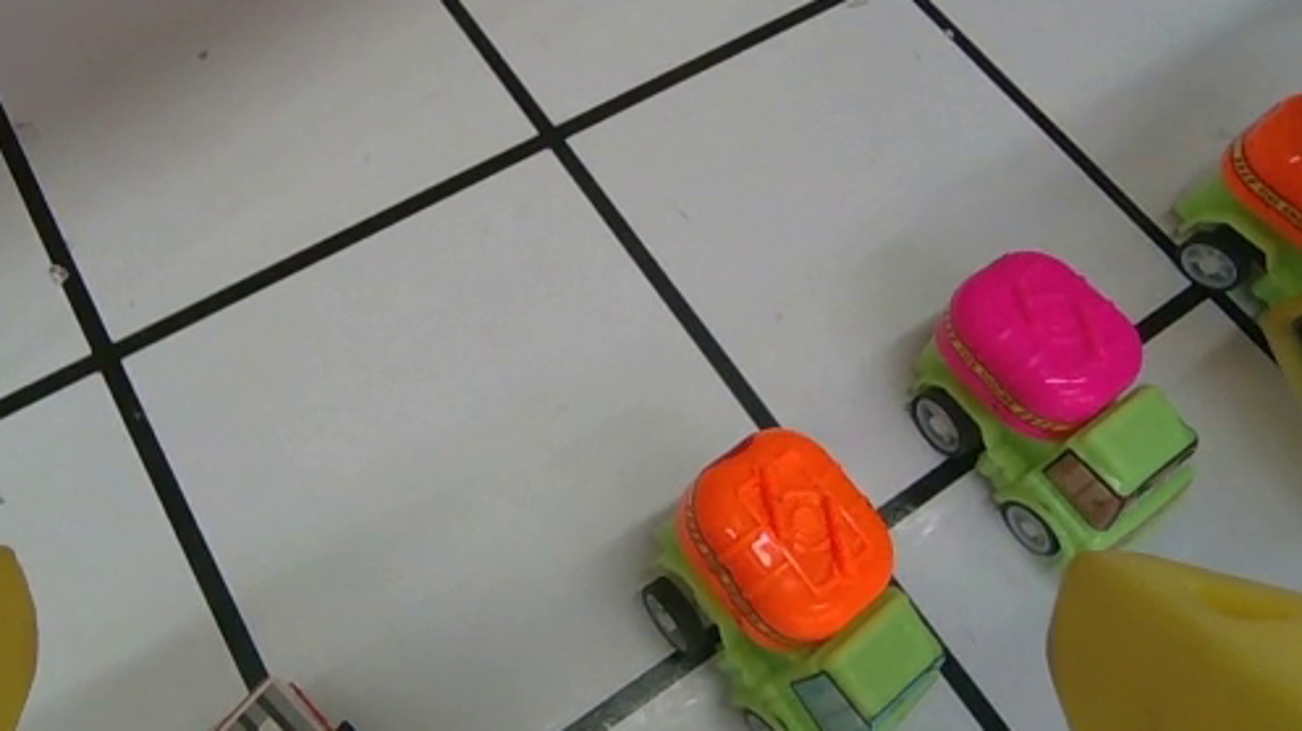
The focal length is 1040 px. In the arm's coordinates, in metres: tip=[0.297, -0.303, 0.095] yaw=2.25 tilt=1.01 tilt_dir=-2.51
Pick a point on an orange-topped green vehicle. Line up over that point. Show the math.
Orange-topped green vehicle: at (774, 582)
Where the gripper would land: (492, 712)
Gap right in the image ≈ 0.039 m
Gap up in the image ≈ 0.013 m
Image right, in the arm's axes = (cos(yaw), sin(yaw)) = (cos(2.25), sin(2.25)) = (-0.628, 0.778)
Image up, in the arm's axes = (-sin(yaw), cos(yaw)) = (-0.778, -0.628)
Move = gap right * image right + gap up * image up = 0.039 * (-0.628, 0.778) + 0.013 * (-0.778, -0.628) = (-0.035, 0.022) m
Target = tip + move = (0.297, -0.303) + (-0.035, 0.022) = (0.262, -0.281) m
Length of the move = sqrt((-0.035)^2 + 0.022^2) = 0.041 m
Lined up already (within 0.02 m)? 0.041 >= 0.02, so no
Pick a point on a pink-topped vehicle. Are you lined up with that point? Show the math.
Pink-topped vehicle: at (1030, 368)
Where the gripper would land: (492, 712)
Gap right in the image ≈ 0.085 m
Gap up in the image ≈ 0.048 m
Image right, in the arm's axes = (cos(yaw), sin(yaw)) = (cos(2.25), sin(2.25)) = (-0.628, 0.778)
Image up, in the arm's axes = (-sin(yaw), cos(yaw)) = (-0.778, -0.628)
Move = gap right * image right + gap up * image up = 0.085 * (-0.628, 0.778) + 0.048 * (-0.778, -0.628) = (-0.091, 0.036) m
Target = tip + move = (0.297, -0.303) + (-0.091, 0.036) = (0.206, -0.267) m
Length of the move = sqrt((-0.091)^2 + 0.036^2) = 0.098 m
Lined up (within 0.02 m)? 0.098 >= 0.02, so no
